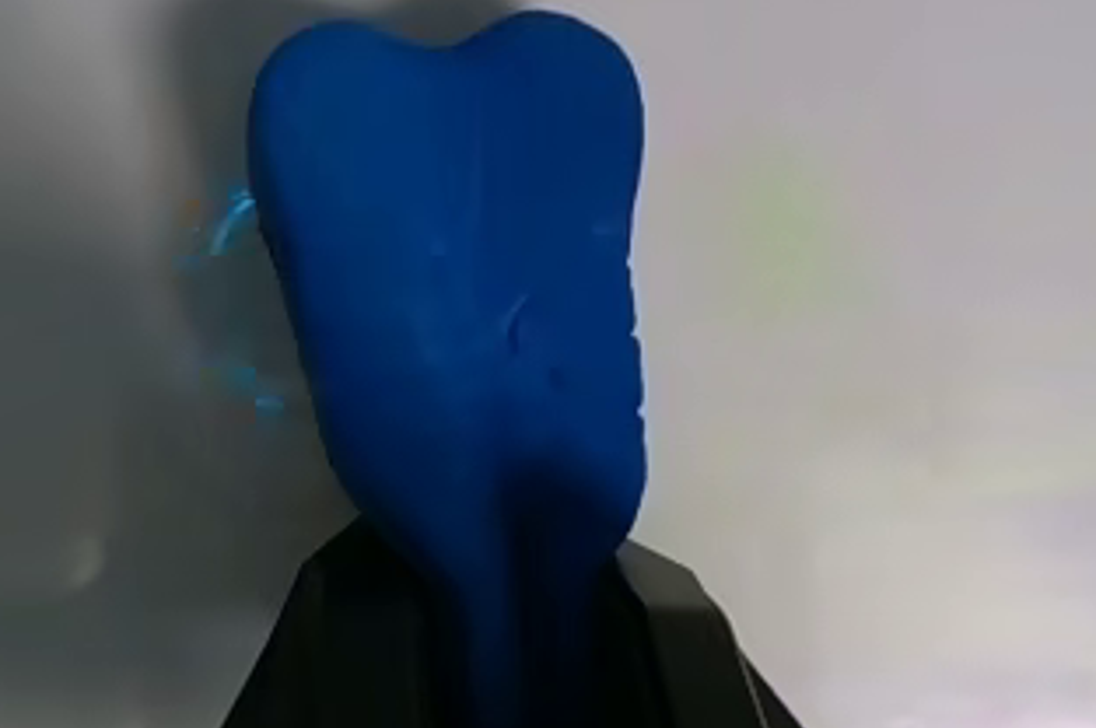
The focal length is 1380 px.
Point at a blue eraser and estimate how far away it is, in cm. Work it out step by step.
Pixel: (446, 190)
Edges: (322, 428), (641, 425)
Span in pixels = √((641 - 322)² + (428 - 425)²) = 319 px
Real span ≈ 3.0 cm
Distance = focal length × real span / span in pixels = 1380 × 3.0 / 319 = 13.0 cm
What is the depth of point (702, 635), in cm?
11.6
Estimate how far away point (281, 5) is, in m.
0.136
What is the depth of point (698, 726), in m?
0.106
